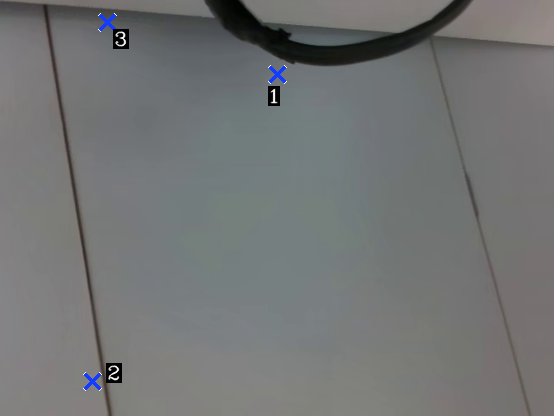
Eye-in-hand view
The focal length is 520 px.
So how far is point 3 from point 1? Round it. Straight line: 0.15 m.
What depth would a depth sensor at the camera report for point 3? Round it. 0.42 m or so.
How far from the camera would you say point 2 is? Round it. Roughly 0.36 m from the viewpoint.
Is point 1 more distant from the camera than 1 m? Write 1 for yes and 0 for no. 0
